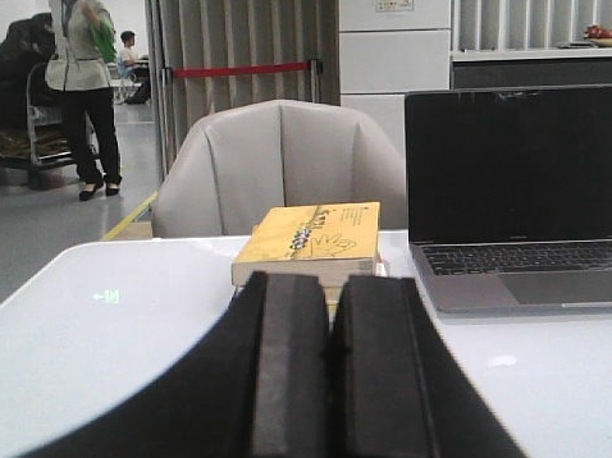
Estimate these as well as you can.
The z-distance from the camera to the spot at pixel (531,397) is 50.2 centimeters.
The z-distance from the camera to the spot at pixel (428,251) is 81.2 centimeters.
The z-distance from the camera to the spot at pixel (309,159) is 120.3 centimeters.
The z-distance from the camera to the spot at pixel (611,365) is 54.1 centimeters.
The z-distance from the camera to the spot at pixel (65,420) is 51.1 centimeters.
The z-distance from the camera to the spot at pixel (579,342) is 58.3 centimeters.
